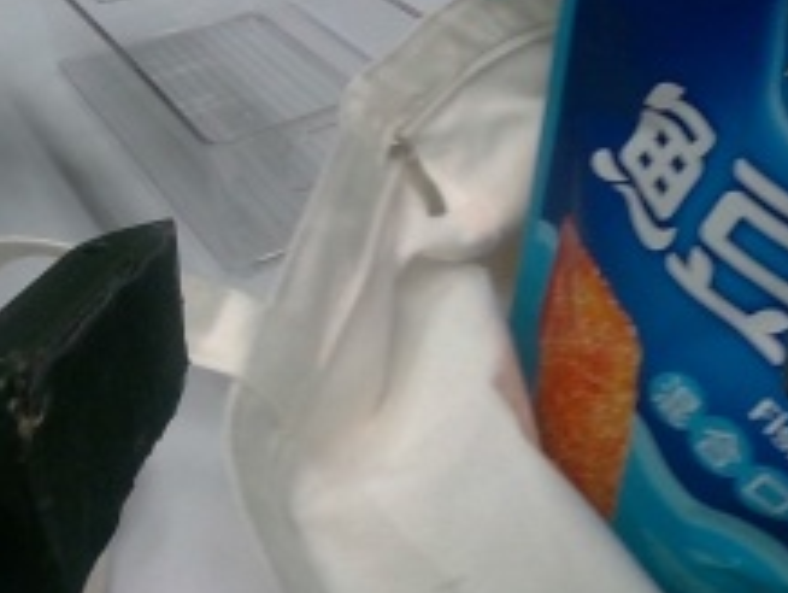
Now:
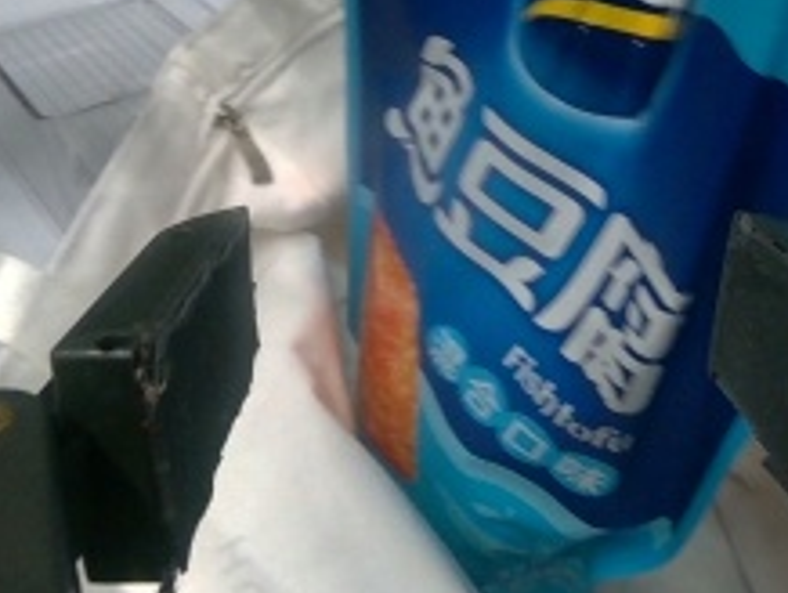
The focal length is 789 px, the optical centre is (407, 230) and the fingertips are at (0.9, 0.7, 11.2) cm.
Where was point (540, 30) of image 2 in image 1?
out of view
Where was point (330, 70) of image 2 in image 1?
[499, 100]
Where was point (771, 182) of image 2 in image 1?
out of view
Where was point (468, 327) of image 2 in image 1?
[705, 376]
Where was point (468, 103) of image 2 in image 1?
[707, 152]
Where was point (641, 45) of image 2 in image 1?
out of view
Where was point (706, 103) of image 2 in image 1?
out of view
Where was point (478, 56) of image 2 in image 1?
[729, 108]
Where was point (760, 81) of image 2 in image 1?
out of view
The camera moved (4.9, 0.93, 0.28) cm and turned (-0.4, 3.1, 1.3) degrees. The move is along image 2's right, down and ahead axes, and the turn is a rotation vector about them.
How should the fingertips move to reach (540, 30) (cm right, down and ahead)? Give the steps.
Match in image 1: out of view, so can't triangulate
Depth by eye ~ 17.5 cm
Right of the camera = (x - centre x) * depth / focal length = (540 - 407) * 17.5 / 789 = 2.9 cm
Down from the camera = (y - centre y) * depth / focal length = (30 - 230) * 17.5 / 789 = -4.4 cm
Offset = (right, down, depth) - fingertips = (2.9, -4.4, 17.5) - (0.9, 0.7, 11.2) = (2.0, -5.1, 6.3) cm
Would closing now pinch that exact spot? no
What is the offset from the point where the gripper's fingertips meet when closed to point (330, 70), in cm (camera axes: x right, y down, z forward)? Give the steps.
Match in image 1: (499, 100)
Lens distortion: small
Without the rotation = (499, 100) rotated by (0.4, -3.1, -1.3) degrees = (453, 93)
Disparity in x = 453 - 330 = 123 px
Pixels from centre = 453 - 407 = 46 px
Depth = (focal length * move right - pixels from centre * move ahead) / disparity = (789 * 4.9 - 46 * 0.28) / 123 = (3866.1 - 12.88) / 123 = 3853.22 / 123 = 31.3 cm
Right of the camera = (x - centre x) * depth / focal length = (330 - 407) * 31.3 / 789 = -3.1 cm
Down from the camera = (y - centre y) * depth / focal length = (70 - 230) * 31.3 / 789 = -6.3 cm
Offset = (right, down, depth) - fingertips = (-3.1, -6.3, 31.3) - (0.9, 0.7, 11.2) = (-4.0, -7.0, 20.1) cm
Would closing now pinch that exact spot? no
